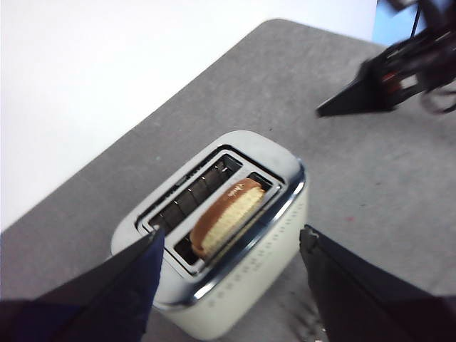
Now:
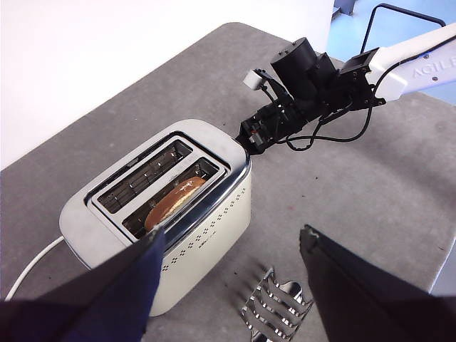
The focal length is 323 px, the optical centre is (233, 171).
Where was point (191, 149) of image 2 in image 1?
[241, 164]
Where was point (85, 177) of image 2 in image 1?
[134, 192]
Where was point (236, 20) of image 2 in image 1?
[276, 16]
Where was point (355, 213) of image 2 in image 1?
[427, 223]
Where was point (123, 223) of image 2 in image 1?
[175, 248]
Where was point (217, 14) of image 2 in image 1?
[256, 13]
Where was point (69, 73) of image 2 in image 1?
[114, 89]
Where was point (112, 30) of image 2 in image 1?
[153, 42]
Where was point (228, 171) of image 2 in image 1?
[282, 186]
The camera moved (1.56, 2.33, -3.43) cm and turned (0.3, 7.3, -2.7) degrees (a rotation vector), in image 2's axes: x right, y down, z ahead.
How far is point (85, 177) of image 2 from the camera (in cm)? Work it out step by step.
In image 1: (134, 192)
Lens distortion: small
Corrected for the turn = (134, 192) rotated by (-0.3, -7.3, 2.7) degrees = (86, 189)
Parallax in y = 189 − 177 = 12 px
Pixels from centre = 189 − 171 = 18 px
Depth = (focal length × move down − pixels from centre × move ahead) ÷ parallax = (323 × 2.33 − 18 × (-3.43)) ÷ 12 = (752.59 − (-61.74)) ÷ 12 = 814.33 ÷ 12 = 67.9 cm
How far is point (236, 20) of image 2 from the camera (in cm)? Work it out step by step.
In image 1: (276, 16)
Lens distortion: small
Corrected for the turn = (276, 16) rotated by (-0.3, -7.3, 2.7) degrees = (242, 21)
Parallax in x = 242 − 236 = 6 px, too small to triangulate
Estimated depth ≈ 108.3 cm
